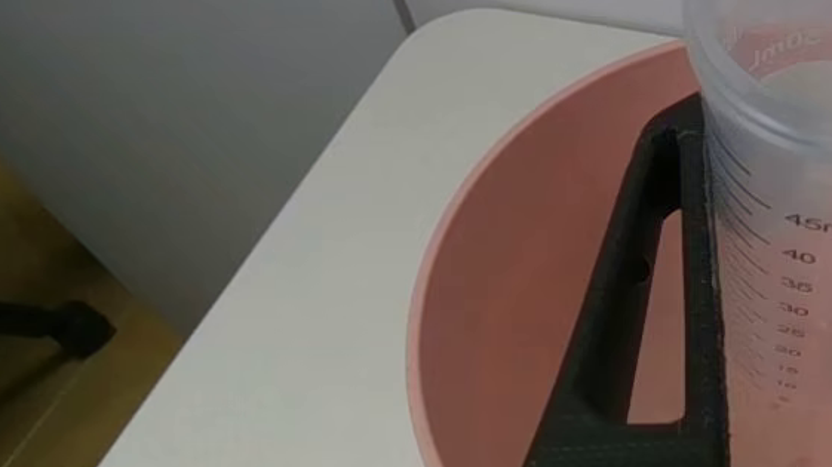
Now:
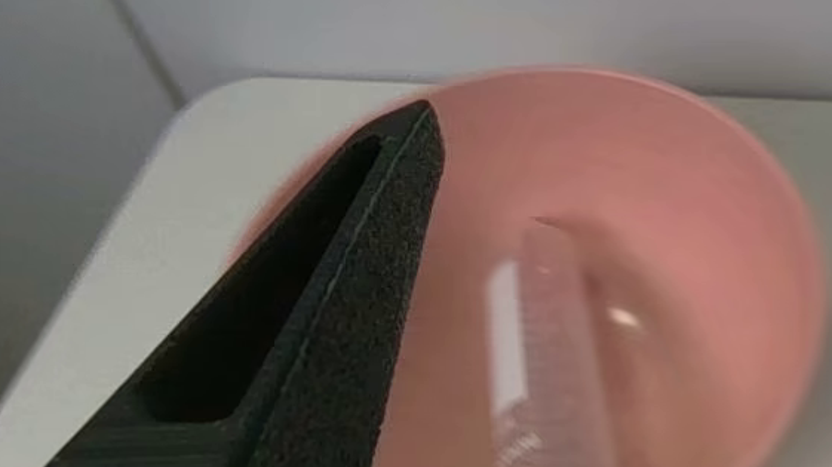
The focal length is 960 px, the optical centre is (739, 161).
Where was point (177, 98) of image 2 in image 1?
[406, 20]
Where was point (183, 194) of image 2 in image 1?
[406, 121]
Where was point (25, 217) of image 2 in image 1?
[255, 121]
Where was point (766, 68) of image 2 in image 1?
out of view
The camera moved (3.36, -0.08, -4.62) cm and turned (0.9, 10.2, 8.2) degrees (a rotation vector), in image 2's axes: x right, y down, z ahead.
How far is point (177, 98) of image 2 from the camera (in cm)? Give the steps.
Match in image 1: (406, 20)
Lens distortion: small
Without the rotation = (406, 20) rotated by (-0.9, -10.2, -8.2) degrees = (183, 90)
Disparity in y = 90 − 98 = -8 px, too small to triangulate
Estimated depth ≈ 39.7 cm
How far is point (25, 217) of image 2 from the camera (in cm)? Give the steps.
Match in image 1: (255, 121)
Lens distortion: too large to triangulate
Estimated depth ≈ 47.4 cm
